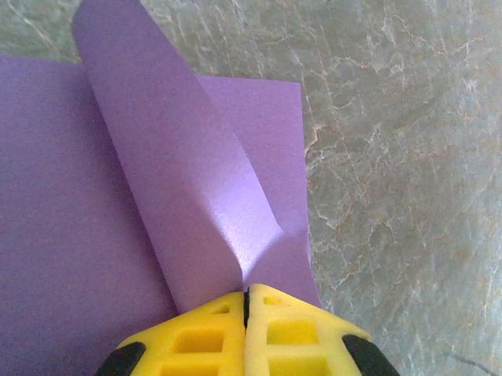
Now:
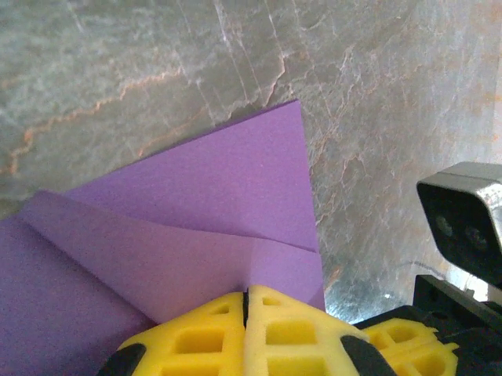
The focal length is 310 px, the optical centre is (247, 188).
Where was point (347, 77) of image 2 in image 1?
[375, 149]
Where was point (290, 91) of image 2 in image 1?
[321, 156]
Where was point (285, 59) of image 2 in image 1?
[318, 130]
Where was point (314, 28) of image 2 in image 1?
[344, 107]
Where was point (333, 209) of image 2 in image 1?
[359, 270]
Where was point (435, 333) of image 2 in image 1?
out of view
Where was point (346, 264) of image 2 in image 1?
[372, 330]
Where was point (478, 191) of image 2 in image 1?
out of view
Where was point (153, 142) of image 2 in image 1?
moved
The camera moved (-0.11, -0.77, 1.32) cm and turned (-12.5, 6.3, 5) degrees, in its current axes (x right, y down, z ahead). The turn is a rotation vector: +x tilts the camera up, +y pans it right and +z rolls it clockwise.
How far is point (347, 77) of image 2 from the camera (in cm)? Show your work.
Same point in image 1: (375, 149)
Lens distortion: small
Corrected for the turn = (375, 149) rotated by (12.5, -6.3, -5) degrees = (336, 70)
Parallax in x = 336 − 347 = -11 px
Pixels from centre = 336 − 247 = 89 px
Depth = (focal length × move right − pixels from centre × move ahead) / parallax = (310 × (-0.11) − 89 × 1.32) / (-11) = (-34.1 − 117.48) / (-11) = -151.58 / (-11) = 13.8 cm
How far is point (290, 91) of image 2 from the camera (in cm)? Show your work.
Same point in image 1: (321, 156)
Lens distortion: small
Corrected for the turn = (321, 156) rotated by (12.5, -6.3, -5) degrees = (282, 81)
Parallax in y = 81 − 91 = -10 px
Pixels from centre = 81 − 188 = -107 px
Depth = (focal length × move down − pixels from centre × move ahead) / parallax = (310 × (-0.77) − (-107) × 1.32) / (-10) = (-238.7 − (-141.24)) / (-10) = -97.46 / (-10) = 9.7 cm
